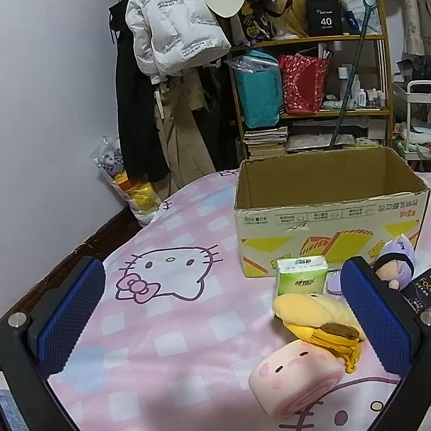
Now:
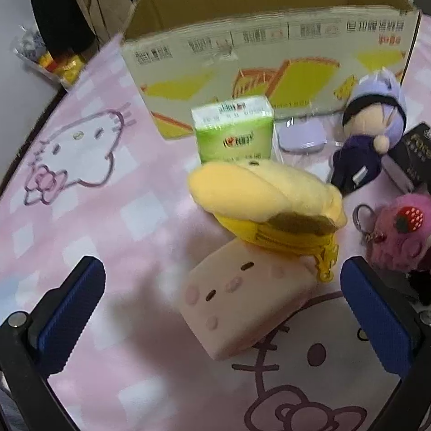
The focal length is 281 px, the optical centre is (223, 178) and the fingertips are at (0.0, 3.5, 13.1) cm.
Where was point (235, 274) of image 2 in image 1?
[295, 357]
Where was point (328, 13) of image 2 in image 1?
[367, 201]
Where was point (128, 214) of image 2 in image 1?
[215, 323]
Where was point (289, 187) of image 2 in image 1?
[334, 310]
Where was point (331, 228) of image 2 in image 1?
[357, 335]
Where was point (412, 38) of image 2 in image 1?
[424, 209]
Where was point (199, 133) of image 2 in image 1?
[281, 276]
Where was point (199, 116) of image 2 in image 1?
[282, 265]
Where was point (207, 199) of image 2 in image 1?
[284, 312]
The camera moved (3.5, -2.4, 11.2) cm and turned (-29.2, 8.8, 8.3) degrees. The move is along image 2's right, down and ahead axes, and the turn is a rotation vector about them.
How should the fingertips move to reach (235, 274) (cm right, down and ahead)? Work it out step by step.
Match in image 1: (295, 357)
Lens distortion: too large to triangulate
Depth: about 14.7 cm
Right of the camera: about 0.7 cm
Down from the camera: about 5.2 cm
Offset = (right, down, depth) - fingertips = (0.7, 5.2, 14.7) - (0.0, 3.5, 13.1) = (0.7, 1.7, 1.6) cm
If I closed now, would that point be between the fingertips? no
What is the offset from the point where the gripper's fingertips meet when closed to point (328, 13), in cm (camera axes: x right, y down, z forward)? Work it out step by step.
Match in image 1: (367, 201)
Lens distortion: too large to triangulate
Depth: about 16.2 cm
Right of the camera: about 7.4 cm
Down from the camera: about -11.6 cm
Offset = (right, down, depth) - fingertips = (7.4, -11.6, 16.2) - (0.0, 3.5, 13.1) = (7.4, -15.1, 3.1) cm
If I closed now, would that point be between the fingertips? no
